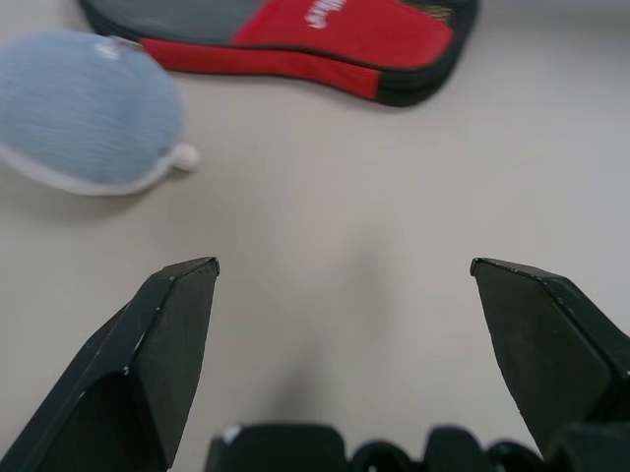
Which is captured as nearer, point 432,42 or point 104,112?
point 104,112

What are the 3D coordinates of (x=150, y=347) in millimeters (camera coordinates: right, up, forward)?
(-26, -18, 62)

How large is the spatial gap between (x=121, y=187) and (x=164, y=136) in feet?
0.096

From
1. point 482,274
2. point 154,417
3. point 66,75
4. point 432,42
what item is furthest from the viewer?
point 432,42

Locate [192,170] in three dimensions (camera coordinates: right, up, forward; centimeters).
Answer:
(-6.3, 3.5, 20.2)

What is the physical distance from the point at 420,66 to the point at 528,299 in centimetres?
17.2

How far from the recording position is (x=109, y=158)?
6.24 inches

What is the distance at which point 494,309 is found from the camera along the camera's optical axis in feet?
0.305

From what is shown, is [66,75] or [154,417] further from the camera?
[66,75]

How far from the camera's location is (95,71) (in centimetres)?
15.5

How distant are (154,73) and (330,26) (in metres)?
0.108

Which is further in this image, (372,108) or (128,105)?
(372,108)

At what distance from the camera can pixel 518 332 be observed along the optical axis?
81mm

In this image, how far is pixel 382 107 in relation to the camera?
23.0 cm

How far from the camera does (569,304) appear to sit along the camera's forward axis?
6.9 cm

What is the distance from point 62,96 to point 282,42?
0.120m

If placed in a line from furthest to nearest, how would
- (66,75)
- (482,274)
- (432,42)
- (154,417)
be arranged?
(432,42) → (66,75) → (482,274) → (154,417)

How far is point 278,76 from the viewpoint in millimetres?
237

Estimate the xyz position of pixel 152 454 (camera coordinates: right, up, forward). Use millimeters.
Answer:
(-28, -37, 66)

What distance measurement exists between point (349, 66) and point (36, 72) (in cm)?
14.4

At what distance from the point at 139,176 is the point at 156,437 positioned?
0.132 m

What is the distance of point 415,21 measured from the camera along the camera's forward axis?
8.88 inches

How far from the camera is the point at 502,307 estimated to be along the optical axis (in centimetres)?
8.9
